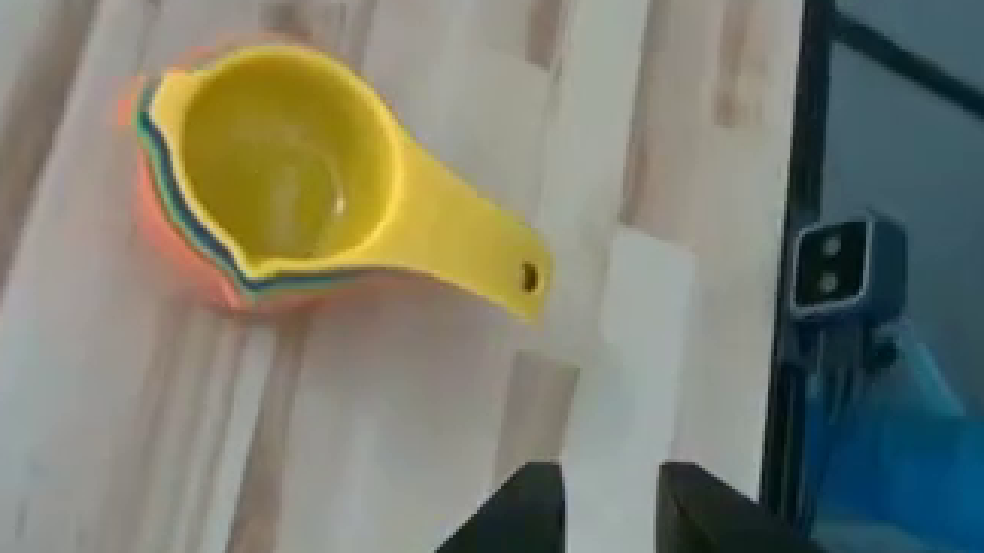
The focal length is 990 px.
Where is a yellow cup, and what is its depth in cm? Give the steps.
Location: (299, 199)
Edges: (338, 287), (345, 68)
Size in pixels = √((345 − 338)² + (287 − 68)²) = 219 px
Real size ≈ 7.3 cm
Depth = focal length × real size ÷ size in pixels = 990 × 7.3 ÷ 219 = 33.0 cm
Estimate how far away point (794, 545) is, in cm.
8.4
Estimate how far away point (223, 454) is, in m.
0.34
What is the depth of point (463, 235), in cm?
32.9
